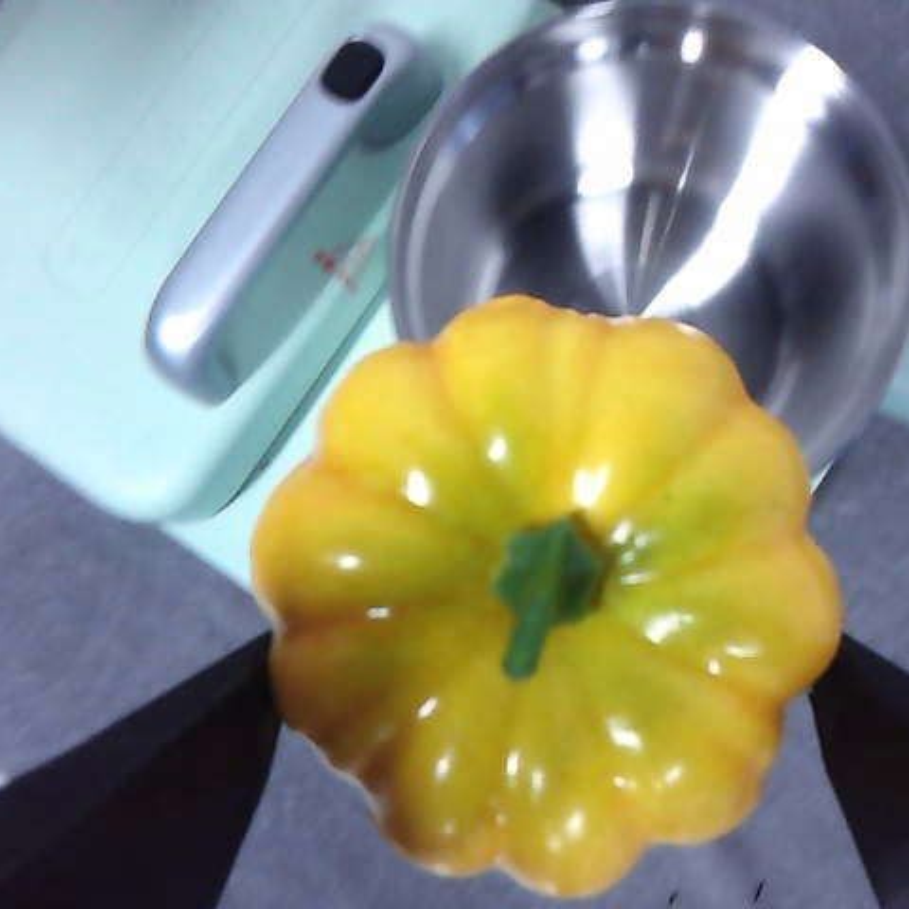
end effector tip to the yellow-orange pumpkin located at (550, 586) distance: 1.3 in
